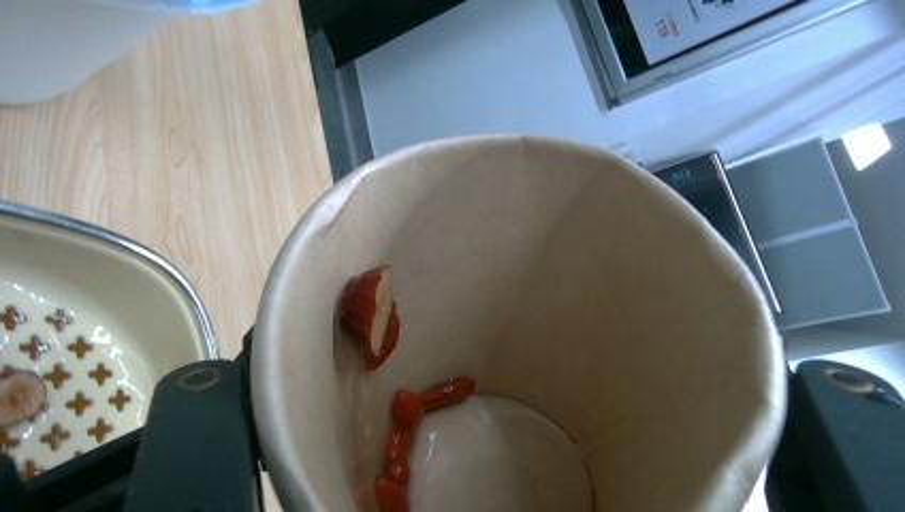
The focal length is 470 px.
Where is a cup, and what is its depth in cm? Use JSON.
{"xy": [598, 280], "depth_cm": 10.5}
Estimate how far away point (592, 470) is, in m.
0.117
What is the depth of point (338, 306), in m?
0.087
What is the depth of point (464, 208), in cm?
10.1
